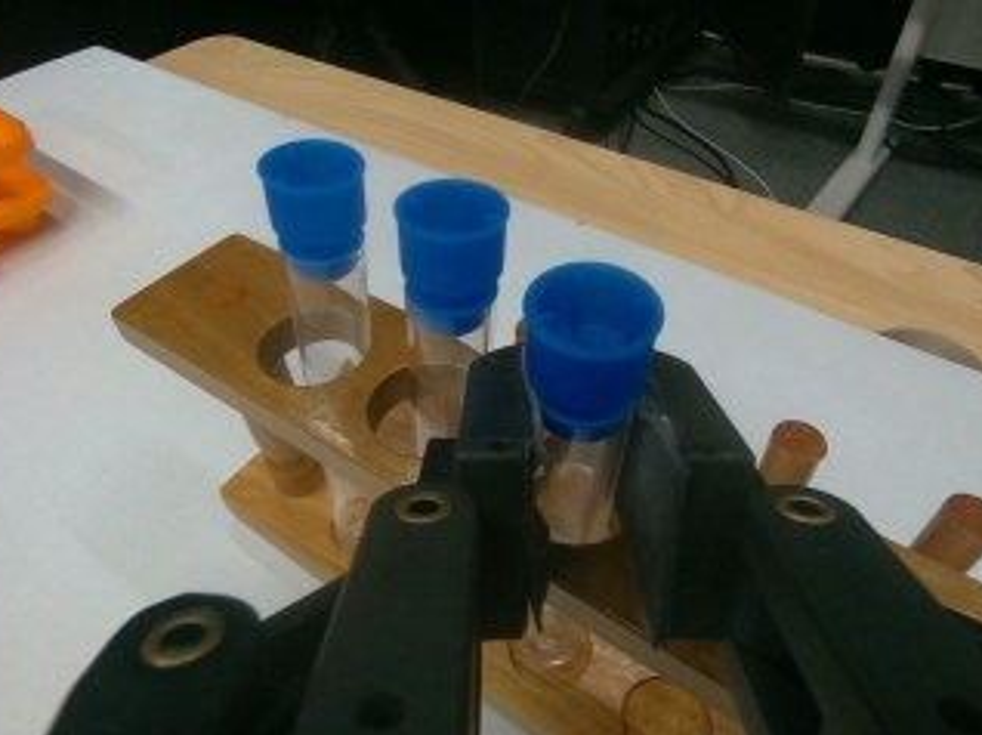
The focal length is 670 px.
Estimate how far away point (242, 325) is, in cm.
13.8
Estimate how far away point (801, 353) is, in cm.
24.6
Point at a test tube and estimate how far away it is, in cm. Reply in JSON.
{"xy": [452, 211], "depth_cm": 9.7}
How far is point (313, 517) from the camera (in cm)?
18.8
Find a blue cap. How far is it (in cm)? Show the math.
Position in the image: (594, 310)
Edge pixels: (594, 264), (594, 436)
Span in the image = 436 − 264 = 172 px
Physical span ≈ 1.9 cm
Distance = focal length × physical span / span in the image = 670 × 1.9 / 172 = 7.4 cm
